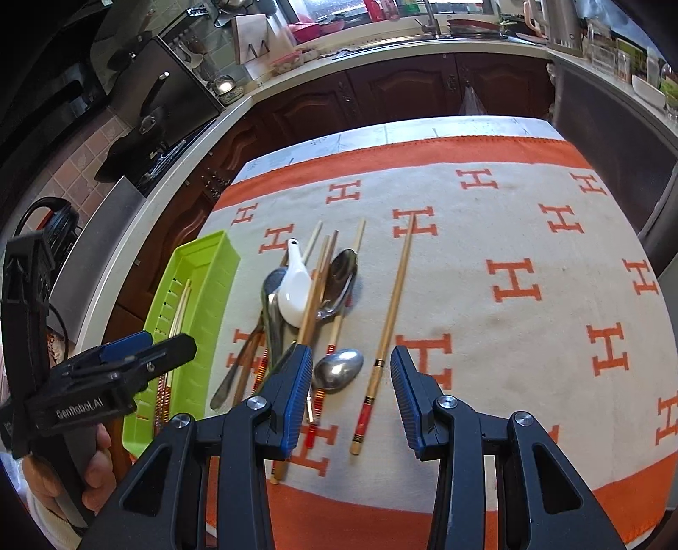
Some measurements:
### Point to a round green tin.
I'd need a view that shows the round green tin, and this one doesn't.

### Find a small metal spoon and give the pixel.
(339, 370)

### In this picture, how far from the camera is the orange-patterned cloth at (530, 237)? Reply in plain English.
Close to 215 mm.

